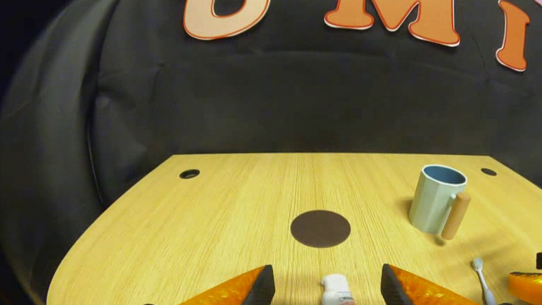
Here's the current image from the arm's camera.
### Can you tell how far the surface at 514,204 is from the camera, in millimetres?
approximately 275 millimetres

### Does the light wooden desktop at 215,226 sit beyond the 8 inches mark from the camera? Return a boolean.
true

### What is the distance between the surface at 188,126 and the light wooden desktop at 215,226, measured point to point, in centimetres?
approximately 43.8 centimetres

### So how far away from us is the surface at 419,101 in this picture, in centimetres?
approximately 53.1 centimetres

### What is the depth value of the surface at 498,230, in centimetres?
approximately 22.7 centimetres

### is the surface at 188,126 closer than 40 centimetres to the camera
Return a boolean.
false

